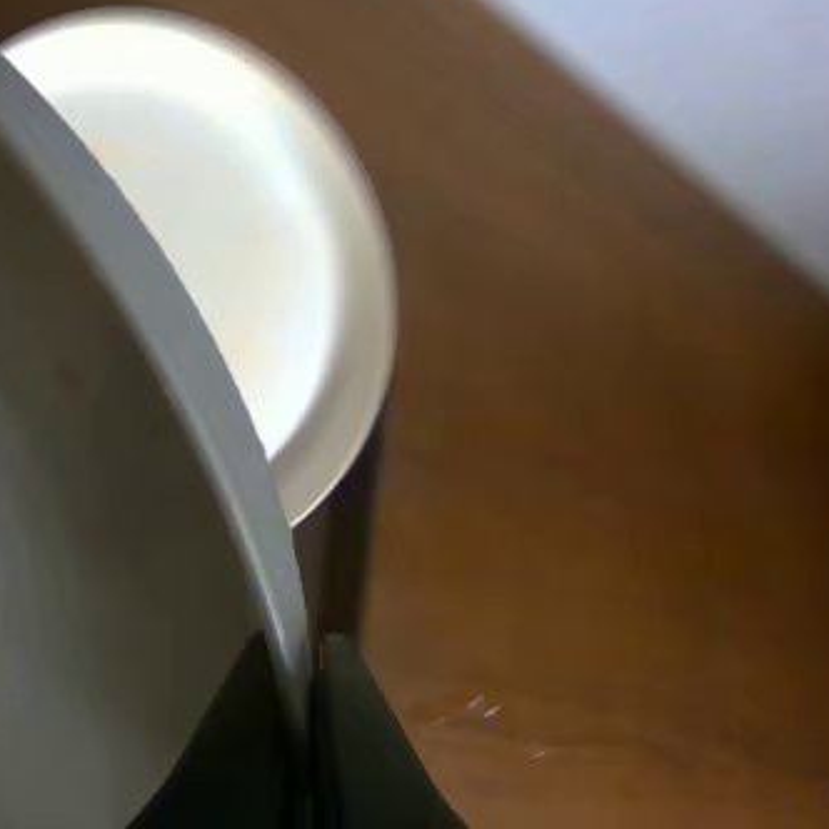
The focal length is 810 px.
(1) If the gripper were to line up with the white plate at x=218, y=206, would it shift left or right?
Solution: Hmm, left.
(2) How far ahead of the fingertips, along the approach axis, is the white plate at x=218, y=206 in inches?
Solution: Roughly 9.6 inches ahead of the tips.
